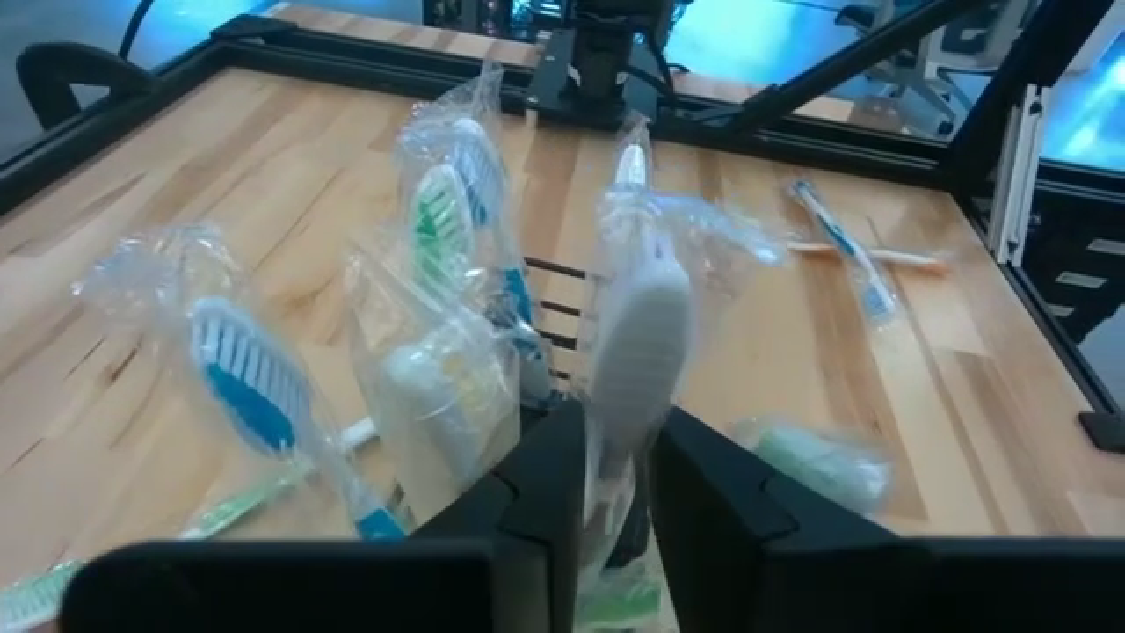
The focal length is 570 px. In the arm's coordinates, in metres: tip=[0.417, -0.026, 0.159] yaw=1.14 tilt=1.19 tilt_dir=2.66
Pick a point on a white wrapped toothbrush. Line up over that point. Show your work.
White wrapped toothbrush: pixel (633, 334)
Spot straight below the gripper: (618, 421)
Offset right in the picture: about -0.004 m
Offset up in the picture: about -0.008 m, after correcting for the viewing angle (in raw pixels, the point is above the landing spot)
Picture right, in the arm's axes = (cos(yaw), sin(yaw)) = (cos(1.14), sin(1.14)) = (0.418, 0.909)
Picture up, in the arm's axes = (-sin(yaw), cos(yaw)) = (-0.909, 0.418)
Move = offset right * picture right + offset up * picture up = -0.004 * (0.418, 0.909) + (-0.008) * (-0.909, 0.418) = (0.006, -0.007) m
Target = tip + move = (0.417, -0.026) + (0.006, -0.007) = (0.423, -0.033) m
Length of the move = sqrt(0.006^2 + (-0.007)^2) = 0.009 m
Already lined up (within 0.02 m)? 0.009 < 0.02, so yes
